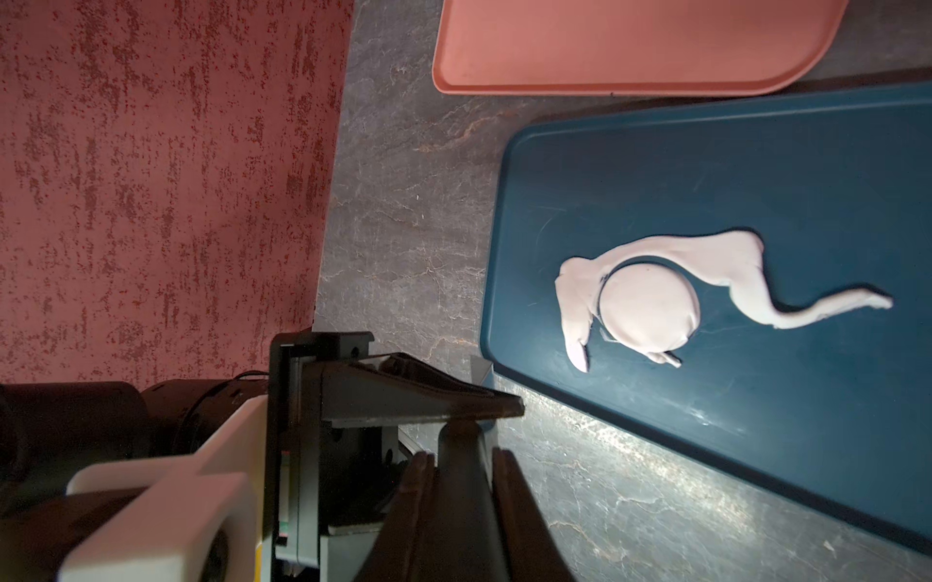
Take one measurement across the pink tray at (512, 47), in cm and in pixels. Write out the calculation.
Real size ≈ 38.0 cm
Edge pixels: (436, 47), (827, 47)
Apparent size = 827 - 436 = 391 px
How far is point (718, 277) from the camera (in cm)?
26.2
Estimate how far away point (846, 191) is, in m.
0.222
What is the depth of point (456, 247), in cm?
44.0
